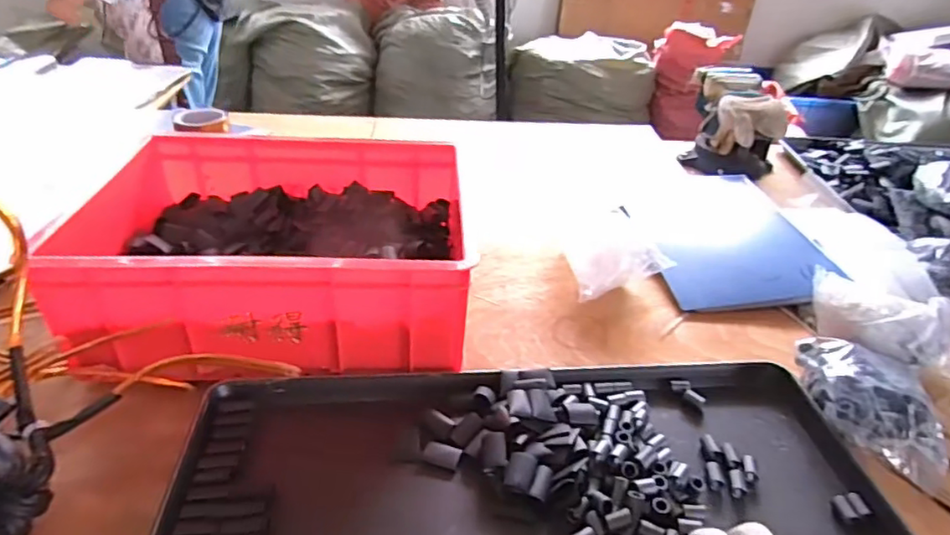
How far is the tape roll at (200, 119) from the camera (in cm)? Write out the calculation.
Edges: (172, 120), (228, 120)
Actual size: about 10.0 cm
Apparent size = 228 - 172 = 56 px
Focal length: about 590 px
Distance = focal length * actual size / apparent size = 590 * 10.0 / 56 = 105.4 cm
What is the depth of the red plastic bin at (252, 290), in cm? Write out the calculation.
Edges: (30, 257), (479, 257)
Actual size: about 50.7 cm
Apparent size = 479 - 30 = 449 px
Distance = focal length * actual size / apparent size = 590 * 50.7 / 449 = 66.6 cm
